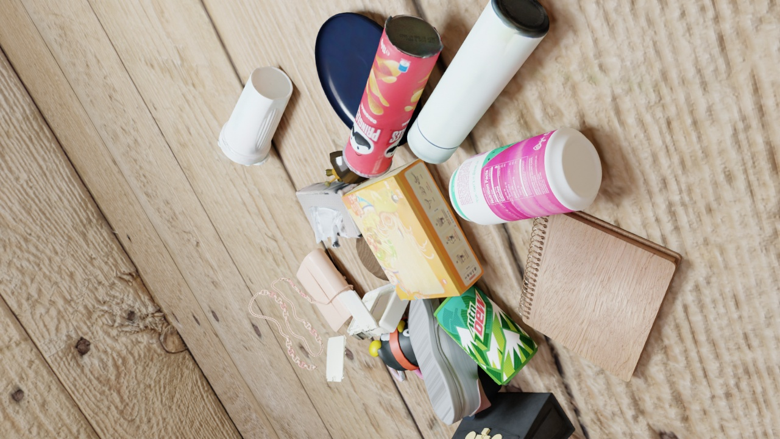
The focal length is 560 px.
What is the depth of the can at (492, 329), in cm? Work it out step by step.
Edge pixels: (445, 298), (519, 371)
Physical span across the view ≈ 15.6 cm
Apparent span = √((519 - 445)² + (371 - 298)²) = 104 px
Distance = focal length × physical span / apparent span = 560 × 15.6 / 104 = 84.0 cm
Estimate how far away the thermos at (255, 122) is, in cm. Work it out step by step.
Edge pixels: (274, 67), (236, 163)
Physical span across the view ≈ 18.5 cm
Apparent span = √((274 - 236)² + (163 - 67)²) = 103 px
Distance = focal length × physical span / apparent span = 560 × 18.5 / 103 = 100.6 cm
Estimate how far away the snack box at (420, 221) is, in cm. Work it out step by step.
Edge pixels: (384, 174), (454, 296)
Physical span across the view ≈ 21.2 cm
Apparent span = √((454 - 384)² + (296 - 174)²) = 141 px
Distance = focal length × physical span / apparent span = 560 × 21.2 / 141 = 84.2 cm
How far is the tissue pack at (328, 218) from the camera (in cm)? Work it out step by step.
Edge pixels: (333, 181), (333, 247)
Physical span across the view ≈ 11.6 cm
Apparent span = 247 - 181 = 66 px
Distance = focal length × physical span / apparent span = 560 × 11.6 / 66 = 98.4 cm
